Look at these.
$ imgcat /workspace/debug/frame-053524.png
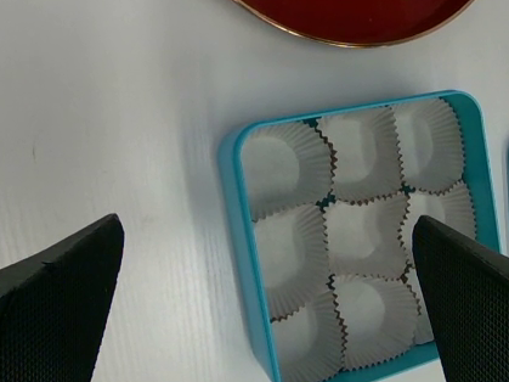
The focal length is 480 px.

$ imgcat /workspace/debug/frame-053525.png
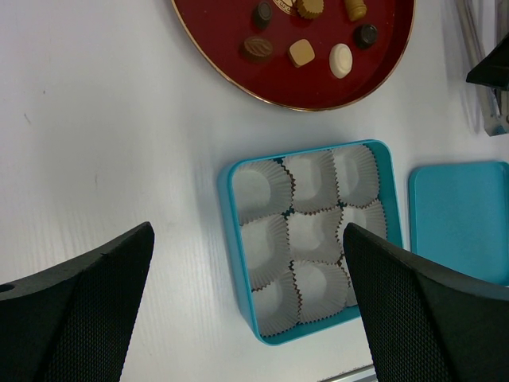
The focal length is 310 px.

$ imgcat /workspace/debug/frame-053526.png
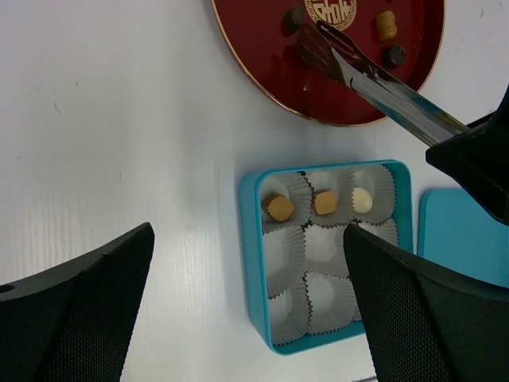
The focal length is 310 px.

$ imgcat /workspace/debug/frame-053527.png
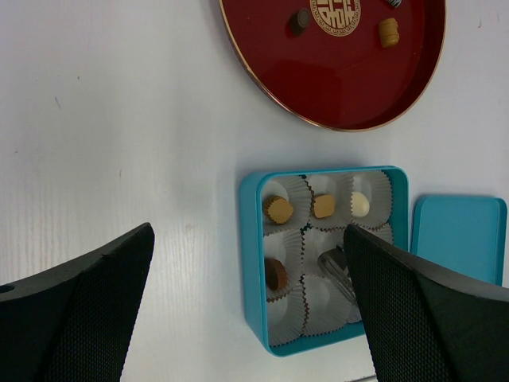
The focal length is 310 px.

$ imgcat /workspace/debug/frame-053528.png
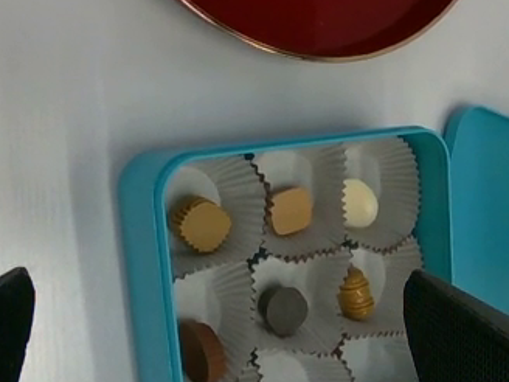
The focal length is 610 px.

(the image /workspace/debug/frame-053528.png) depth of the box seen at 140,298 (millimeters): 312
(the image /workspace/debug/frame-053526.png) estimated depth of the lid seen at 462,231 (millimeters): 445
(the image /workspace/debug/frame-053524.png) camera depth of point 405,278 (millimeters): 352
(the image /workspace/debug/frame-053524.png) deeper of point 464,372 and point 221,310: point 221,310
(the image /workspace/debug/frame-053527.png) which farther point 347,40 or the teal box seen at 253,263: point 347,40
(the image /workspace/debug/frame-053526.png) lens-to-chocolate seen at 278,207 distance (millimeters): 332
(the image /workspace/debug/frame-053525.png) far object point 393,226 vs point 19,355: point 393,226
